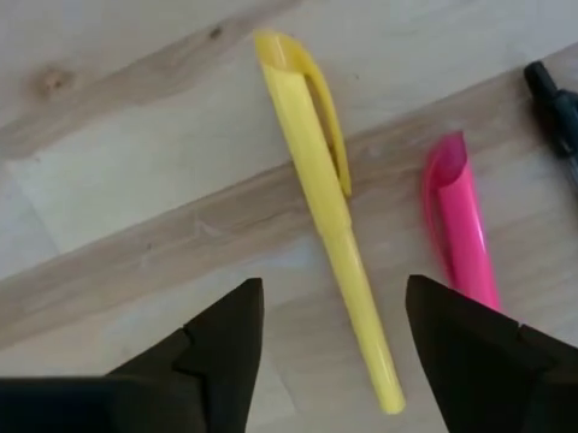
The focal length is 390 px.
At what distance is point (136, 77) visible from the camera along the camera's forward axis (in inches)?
5.18

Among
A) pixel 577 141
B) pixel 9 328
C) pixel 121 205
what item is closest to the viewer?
pixel 577 141

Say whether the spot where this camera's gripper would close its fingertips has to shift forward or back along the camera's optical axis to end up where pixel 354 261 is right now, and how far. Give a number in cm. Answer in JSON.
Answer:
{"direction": "forward", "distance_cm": 2.8}

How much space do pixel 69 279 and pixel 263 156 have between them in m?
0.10

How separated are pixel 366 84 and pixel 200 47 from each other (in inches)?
2.15

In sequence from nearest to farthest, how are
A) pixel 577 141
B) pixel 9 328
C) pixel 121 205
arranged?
pixel 577 141 → pixel 121 205 → pixel 9 328

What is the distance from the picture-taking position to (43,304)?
163mm

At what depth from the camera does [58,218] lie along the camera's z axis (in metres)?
0.15

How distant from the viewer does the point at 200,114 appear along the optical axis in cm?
13.2

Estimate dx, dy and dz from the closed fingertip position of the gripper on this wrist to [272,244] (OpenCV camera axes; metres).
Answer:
(-0.018, -0.010, 0.034)

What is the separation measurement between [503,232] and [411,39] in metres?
0.07

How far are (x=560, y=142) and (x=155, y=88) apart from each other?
0.13 metres

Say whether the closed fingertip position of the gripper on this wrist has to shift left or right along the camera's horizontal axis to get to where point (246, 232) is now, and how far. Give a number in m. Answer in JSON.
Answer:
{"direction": "left", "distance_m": 0.028}

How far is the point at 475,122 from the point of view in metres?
0.12

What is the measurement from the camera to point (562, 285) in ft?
0.44

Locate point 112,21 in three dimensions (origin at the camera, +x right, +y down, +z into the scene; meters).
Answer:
(-0.057, -0.063, 0.127)

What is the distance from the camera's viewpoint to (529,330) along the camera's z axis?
0.230 ft

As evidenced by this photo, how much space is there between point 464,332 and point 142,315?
127 millimetres

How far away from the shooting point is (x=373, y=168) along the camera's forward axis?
0.428 feet

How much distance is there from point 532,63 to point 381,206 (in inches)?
2.45

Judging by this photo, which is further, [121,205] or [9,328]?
[9,328]

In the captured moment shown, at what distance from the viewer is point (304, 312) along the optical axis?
149mm

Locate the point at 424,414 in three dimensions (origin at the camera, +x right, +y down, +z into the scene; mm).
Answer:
(55, 81, 156)

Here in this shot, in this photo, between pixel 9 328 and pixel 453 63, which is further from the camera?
pixel 9 328

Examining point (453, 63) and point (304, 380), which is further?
point (304, 380)

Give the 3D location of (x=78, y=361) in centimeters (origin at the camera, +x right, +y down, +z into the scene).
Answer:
(-9.1, 6.3, 16.9)

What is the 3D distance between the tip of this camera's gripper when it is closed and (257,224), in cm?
4.4
